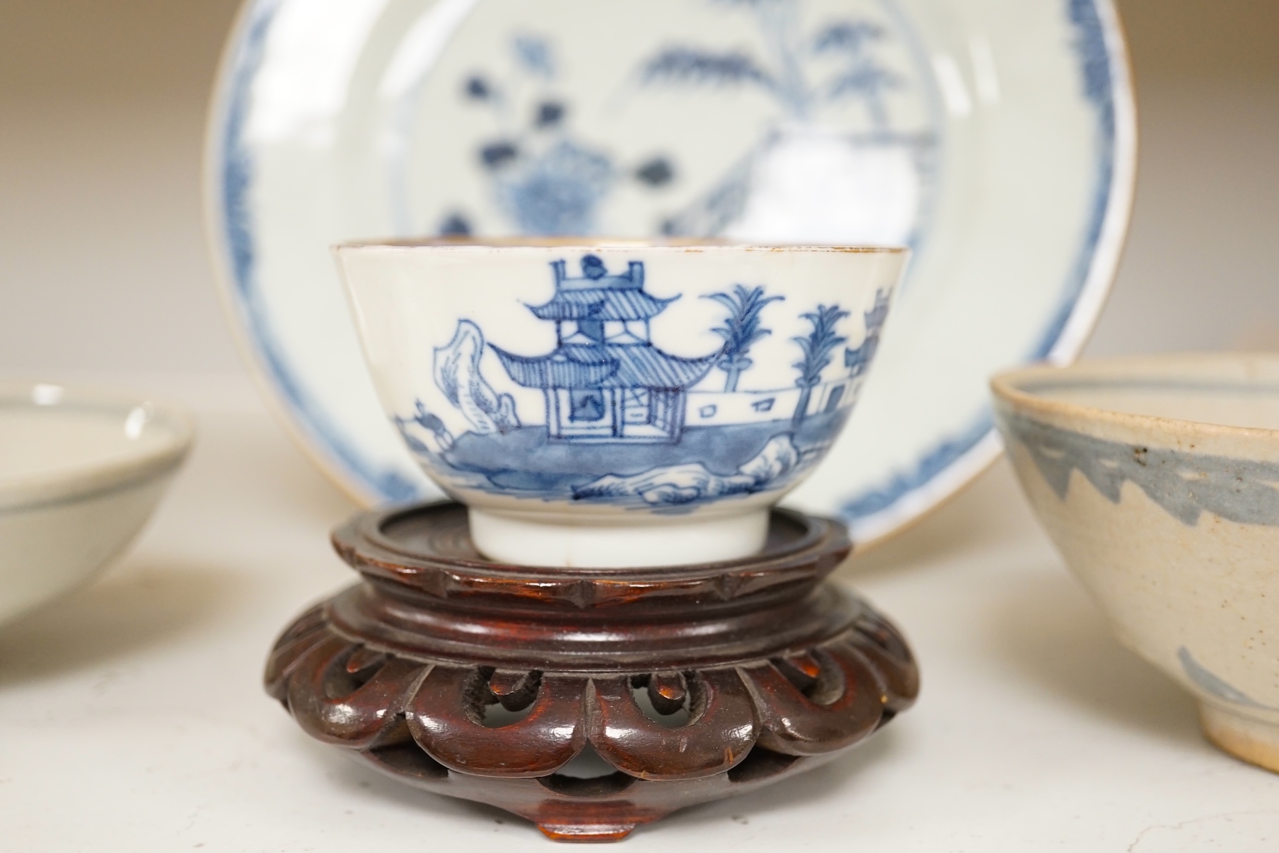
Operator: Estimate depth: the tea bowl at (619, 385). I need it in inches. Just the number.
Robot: 11.5
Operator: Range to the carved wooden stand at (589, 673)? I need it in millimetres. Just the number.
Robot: 297
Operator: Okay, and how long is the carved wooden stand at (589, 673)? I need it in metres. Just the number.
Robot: 0.098
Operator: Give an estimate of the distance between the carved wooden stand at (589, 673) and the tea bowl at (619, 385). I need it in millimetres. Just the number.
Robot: 43
